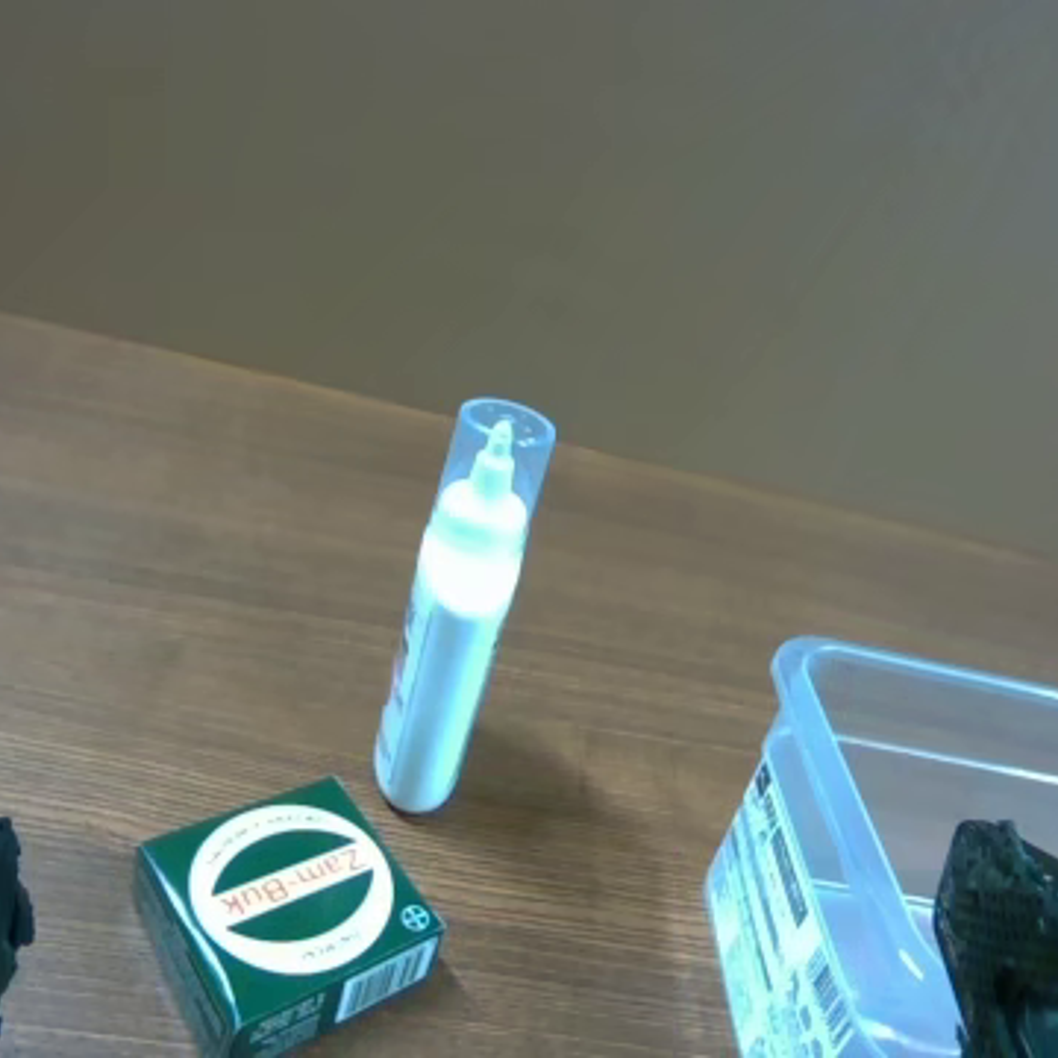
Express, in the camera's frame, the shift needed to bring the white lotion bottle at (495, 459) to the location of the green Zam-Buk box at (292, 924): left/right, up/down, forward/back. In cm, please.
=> left: 5.4cm, then down: 12.6cm, then back: 2.9cm
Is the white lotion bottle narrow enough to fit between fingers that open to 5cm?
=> yep
